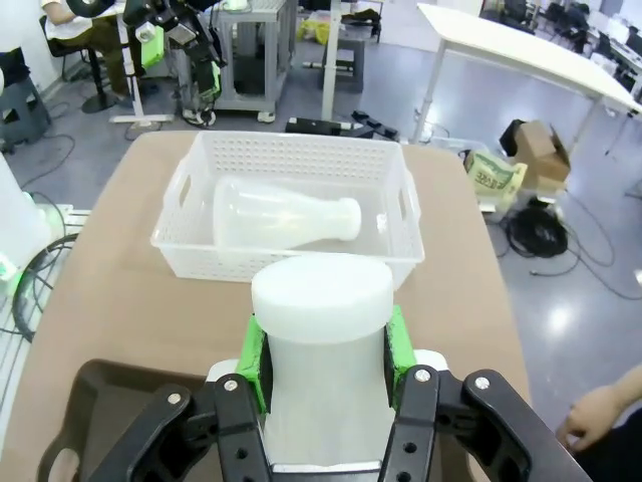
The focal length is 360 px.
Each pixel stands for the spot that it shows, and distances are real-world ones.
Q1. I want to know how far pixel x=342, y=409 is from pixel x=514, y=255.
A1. 1.75 metres

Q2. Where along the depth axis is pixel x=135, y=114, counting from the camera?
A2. 2.09 metres

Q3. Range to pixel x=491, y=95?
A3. 2.79 metres

